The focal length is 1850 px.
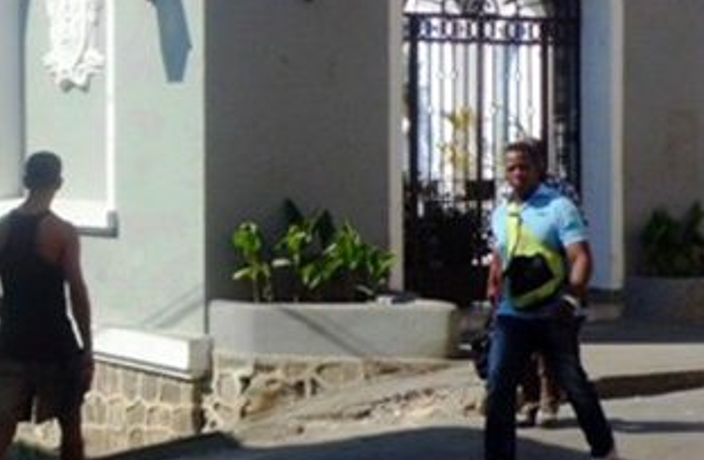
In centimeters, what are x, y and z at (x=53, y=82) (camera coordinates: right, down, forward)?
(-244, -121, 1512)

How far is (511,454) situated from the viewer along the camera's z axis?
352 inches

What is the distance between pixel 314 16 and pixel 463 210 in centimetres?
225

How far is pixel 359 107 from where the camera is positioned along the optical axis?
1345 cm

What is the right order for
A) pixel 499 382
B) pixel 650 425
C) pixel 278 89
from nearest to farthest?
pixel 499 382
pixel 650 425
pixel 278 89

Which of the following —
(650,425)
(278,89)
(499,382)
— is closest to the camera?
(499,382)

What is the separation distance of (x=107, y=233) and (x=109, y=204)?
0.22 m

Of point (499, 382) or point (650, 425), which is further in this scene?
point (650, 425)

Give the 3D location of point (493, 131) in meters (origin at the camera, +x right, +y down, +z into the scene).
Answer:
(1.13, -0.79, 14.80)

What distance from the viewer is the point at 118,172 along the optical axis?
45.3 ft

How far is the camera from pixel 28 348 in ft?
27.4

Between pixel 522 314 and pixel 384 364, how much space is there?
3367mm

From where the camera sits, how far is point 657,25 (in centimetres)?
1498

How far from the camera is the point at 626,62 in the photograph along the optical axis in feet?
48.6

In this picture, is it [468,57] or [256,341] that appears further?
[468,57]

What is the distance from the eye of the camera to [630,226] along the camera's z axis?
14954 millimetres

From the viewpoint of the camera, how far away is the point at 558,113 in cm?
1505

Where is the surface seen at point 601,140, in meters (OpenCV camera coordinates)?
(1.99, -0.71, 14.76)

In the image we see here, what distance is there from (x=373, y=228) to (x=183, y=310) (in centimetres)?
152

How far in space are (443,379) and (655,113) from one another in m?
4.18

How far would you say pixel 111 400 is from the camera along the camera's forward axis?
43.0ft

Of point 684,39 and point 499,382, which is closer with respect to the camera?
point 499,382

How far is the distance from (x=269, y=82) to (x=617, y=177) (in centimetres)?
327
